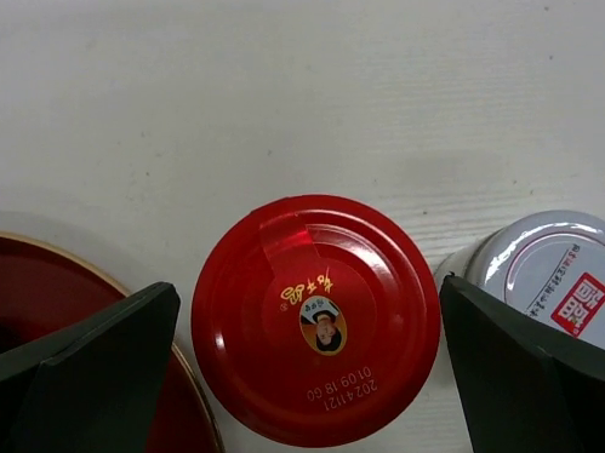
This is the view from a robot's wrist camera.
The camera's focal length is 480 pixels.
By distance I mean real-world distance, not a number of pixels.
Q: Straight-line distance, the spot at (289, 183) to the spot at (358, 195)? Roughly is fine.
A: Around 4 centimeters
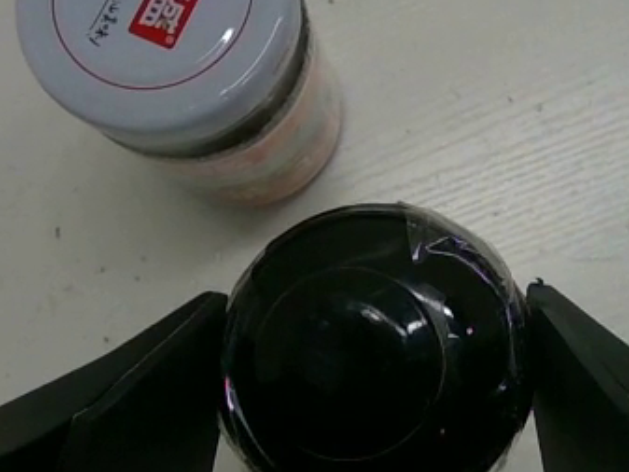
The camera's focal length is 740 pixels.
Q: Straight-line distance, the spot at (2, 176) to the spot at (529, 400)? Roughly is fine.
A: Around 21 centimeters
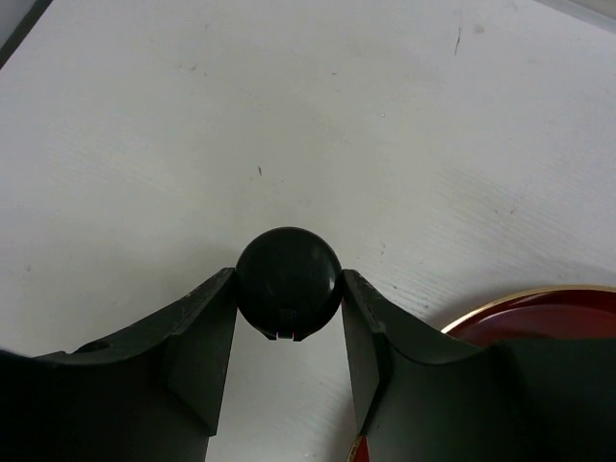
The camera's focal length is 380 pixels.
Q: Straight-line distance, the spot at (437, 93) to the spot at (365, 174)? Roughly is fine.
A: Around 8 centimeters
